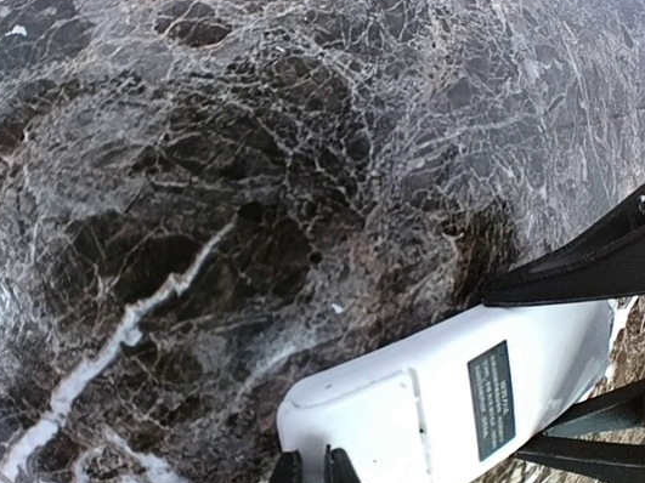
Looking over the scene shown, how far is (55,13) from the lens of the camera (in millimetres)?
81

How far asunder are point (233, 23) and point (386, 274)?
0.270 ft

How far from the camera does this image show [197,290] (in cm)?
9.7

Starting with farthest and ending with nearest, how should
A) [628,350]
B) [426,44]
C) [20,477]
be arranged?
[628,350] → [426,44] → [20,477]

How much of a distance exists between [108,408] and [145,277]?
0.113 feet

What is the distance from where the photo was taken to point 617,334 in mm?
175

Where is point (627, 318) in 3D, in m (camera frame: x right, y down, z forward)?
(0.164, 0.041, 0.180)

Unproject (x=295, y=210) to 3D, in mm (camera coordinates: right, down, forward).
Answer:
(-7, -8, 107)

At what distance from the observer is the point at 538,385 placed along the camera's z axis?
12.0 cm

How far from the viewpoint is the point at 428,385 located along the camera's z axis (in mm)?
102

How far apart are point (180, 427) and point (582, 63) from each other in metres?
0.227

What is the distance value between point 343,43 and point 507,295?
0.294ft

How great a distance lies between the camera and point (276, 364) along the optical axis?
10.4cm

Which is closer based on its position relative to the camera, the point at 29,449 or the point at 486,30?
the point at 29,449

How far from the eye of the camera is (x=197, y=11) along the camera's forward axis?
0.317ft

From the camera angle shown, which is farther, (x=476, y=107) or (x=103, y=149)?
(x=476, y=107)

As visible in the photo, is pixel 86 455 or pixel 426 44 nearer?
pixel 86 455

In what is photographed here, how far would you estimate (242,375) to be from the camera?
101 mm

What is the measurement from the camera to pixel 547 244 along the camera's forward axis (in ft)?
0.486

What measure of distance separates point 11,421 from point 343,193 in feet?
0.351

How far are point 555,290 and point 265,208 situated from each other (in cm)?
8.4

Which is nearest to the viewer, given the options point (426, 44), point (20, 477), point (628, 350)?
point (20, 477)

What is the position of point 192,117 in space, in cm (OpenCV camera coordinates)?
(-3.2, -3.1, 9.7)
